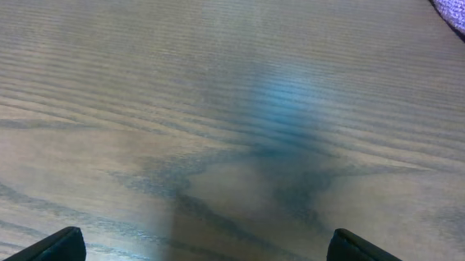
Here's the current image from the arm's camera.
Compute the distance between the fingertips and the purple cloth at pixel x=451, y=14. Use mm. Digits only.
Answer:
308
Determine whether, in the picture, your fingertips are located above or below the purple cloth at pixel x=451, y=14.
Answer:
below
